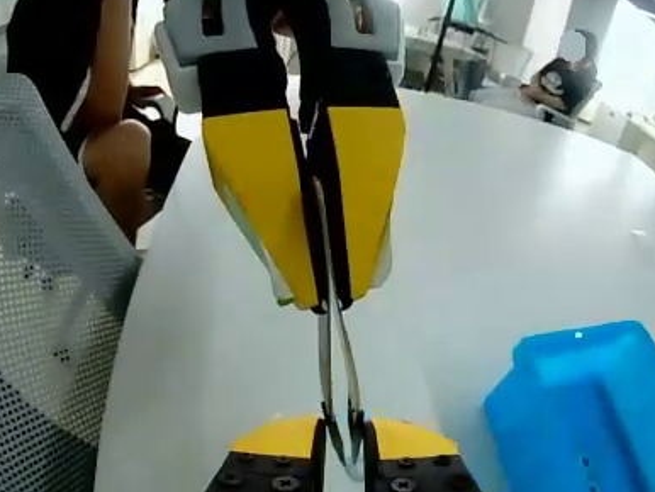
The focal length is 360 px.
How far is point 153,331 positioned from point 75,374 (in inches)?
2.28

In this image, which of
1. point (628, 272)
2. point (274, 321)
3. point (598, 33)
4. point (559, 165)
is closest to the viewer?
point (274, 321)

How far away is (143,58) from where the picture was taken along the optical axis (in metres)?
3.206

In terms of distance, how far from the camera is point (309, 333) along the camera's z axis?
201 mm

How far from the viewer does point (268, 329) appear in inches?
7.84

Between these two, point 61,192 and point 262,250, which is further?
point 61,192

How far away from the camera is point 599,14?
2.482 metres

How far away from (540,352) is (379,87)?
14.5 cm

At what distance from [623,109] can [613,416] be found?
3.228 metres

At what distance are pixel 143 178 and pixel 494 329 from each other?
60.1cm

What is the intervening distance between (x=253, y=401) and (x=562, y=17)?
4315 millimetres

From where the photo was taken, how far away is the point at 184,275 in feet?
0.726

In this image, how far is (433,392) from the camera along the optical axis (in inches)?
7.04

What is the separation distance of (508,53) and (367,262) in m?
3.605

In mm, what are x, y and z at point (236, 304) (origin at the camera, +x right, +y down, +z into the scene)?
(-55, 35, 210)

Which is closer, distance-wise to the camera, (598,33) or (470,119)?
(470,119)

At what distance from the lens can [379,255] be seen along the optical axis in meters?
0.082

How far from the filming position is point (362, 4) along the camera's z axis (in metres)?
0.098

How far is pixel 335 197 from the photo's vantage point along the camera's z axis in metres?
0.081

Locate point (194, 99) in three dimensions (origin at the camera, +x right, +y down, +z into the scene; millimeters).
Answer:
(-36, -39, 86)

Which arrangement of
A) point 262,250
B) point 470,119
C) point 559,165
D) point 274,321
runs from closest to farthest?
point 262,250 → point 274,321 → point 559,165 → point 470,119

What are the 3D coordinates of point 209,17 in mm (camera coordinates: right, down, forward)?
(-36, -67, 87)

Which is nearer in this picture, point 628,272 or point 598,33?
point 628,272
